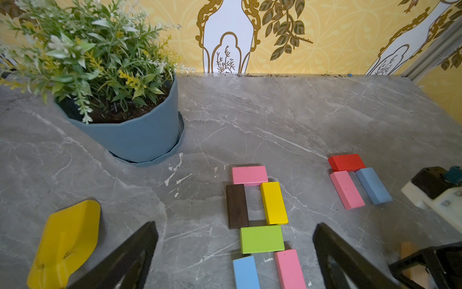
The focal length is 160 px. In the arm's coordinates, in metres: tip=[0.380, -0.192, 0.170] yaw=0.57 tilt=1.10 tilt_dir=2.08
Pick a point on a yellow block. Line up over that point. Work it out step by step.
Yellow block: at (273, 201)
Where the gripper would land: (217, 250)
Gap right in the image: about 0.083 m
Gap up in the image: about 0.062 m
Image right, in the arm's axes = (cos(yaw), sin(yaw)) = (cos(0.57), sin(0.57)) = (0.842, 0.540)
Image up, in the arm's axes = (-sin(yaw), cos(yaw)) = (-0.540, 0.842)
Move = gap right * image right + gap up * image up = 0.083 * (0.842, 0.540) + 0.062 * (-0.540, 0.842) = (0.036, 0.097) m
Goal = tip + move = (0.380, -0.192) + (0.036, 0.097) = (0.416, -0.095) m
Length of the move = sqrt(0.036^2 + 0.097^2) = 0.103 m
Lined up before moving (within 0.02 m)? 0.103 >= 0.02, so no
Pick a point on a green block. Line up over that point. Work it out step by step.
Green block: at (262, 239)
Where the gripper would land: (217, 250)
Gap right in the image: about 0.060 m
Gap up in the image: about 0.012 m
Image right, in the arm's axes = (cos(yaw), sin(yaw)) = (cos(0.57), sin(0.57)) = (0.842, 0.540)
Image up, in the arm's axes = (-sin(yaw), cos(yaw)) = (-0.540, 0.842)
Move = gap right * image right + gap up * image up = 0.060 * (0.842, 0.540) + 0.012 * (-0.540, 0.842) = (0.044, 0.043) m
Goal = tip + move = (0.380, -0.192) + (0.044, 0.043) = (0.424, -0.149) m
Length of the move = sqrt(0.044^2 + 0.043^2) = 0.062 m
Lined up before moving (within 0.02 m)? 0.062 >= 0.02, so no
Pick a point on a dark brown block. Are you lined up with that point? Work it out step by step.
Dark brown block: at (238, 215)
Where the gripper would land: (217, 250)
Gap right in the image: about 0.027 m
Gap up in the image: about 0.041 m
Image right, in the arm's axes = (cos(yaw), sin(yaw)) = (cos(0.57), sin(0.57)) = (0.842, 0.540)
Image up, in the arm's axes = (-sin(yaw), cos(yaw)) = (-0.540, 0.842)
Move = gap right * image right + gap up * image up = 0.027 * (0.842, 0.540) + 0.041 * (-0.540, 0.842) = (0.001, 0.049) m
Goal = tip + move = (0.380, -0.192) + (0.001, 0.049) = (0.381, -0.143) m
Length of the move = sqrt(0.001^2 + 0.049^2) = 0.049 m
Lined up (within 0.02 m)? 0.049 >= 0.02, so no
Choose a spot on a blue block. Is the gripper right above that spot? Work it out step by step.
Blue block: at (373, 185)
Where the gripper would land: (217, 250)
Gap right in the image: about 0.271 m
Gap up in the image: about 0.093 m
Image right, in the arm's axes = (cos(yaw), sin(yaw)) = (cos(0.57), sin(0.57)) = (0.842, 0.540)
Image up, in the arm's axes = (-sin(yaw), cos(yaw)) = (-0.540, 0.842)
Move = gap right * image right + gap up * image up = 0.271 * (0.842, 0.540) + 0.093 * (-0.540, 0.842) = (0.178, 0.225) m
Goal = tip + move = (0.380, -0.192) + (0.178, 0.225) = (0.558, 0.033) m
Length of the move = sqrt(0.178^2 + 0.225^2) = 0.287 m
Lined up (within 0.02 m)? 0.287 >= 0.02, so no
